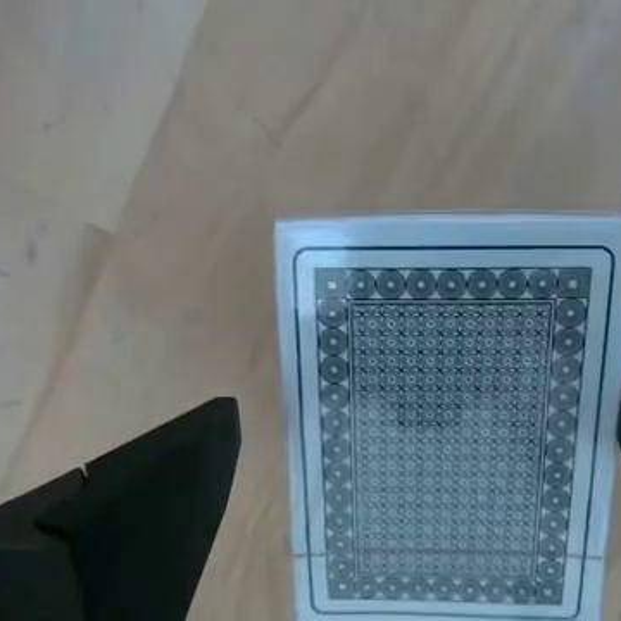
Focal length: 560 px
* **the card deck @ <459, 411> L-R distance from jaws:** right: 0.007 m
